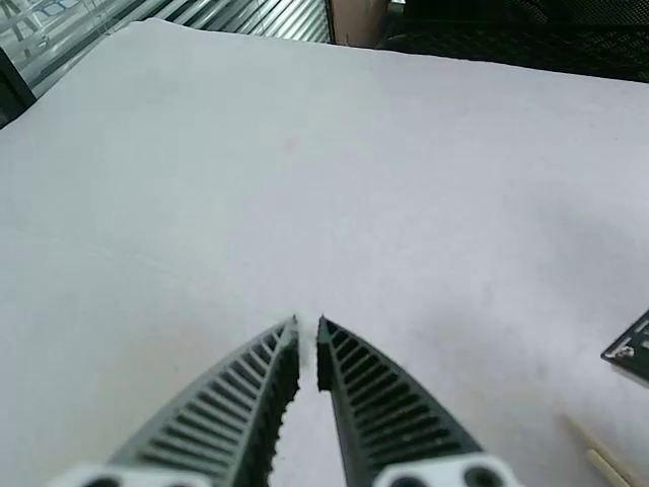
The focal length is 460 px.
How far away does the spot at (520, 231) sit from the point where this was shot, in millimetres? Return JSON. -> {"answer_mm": 289}
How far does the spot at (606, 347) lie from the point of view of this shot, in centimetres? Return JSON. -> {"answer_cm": 24.4}
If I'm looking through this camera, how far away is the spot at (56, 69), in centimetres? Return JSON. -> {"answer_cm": 46.7}
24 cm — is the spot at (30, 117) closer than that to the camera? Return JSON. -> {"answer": false}
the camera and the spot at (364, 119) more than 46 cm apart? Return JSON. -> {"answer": false}
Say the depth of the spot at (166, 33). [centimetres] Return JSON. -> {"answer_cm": 46.1}
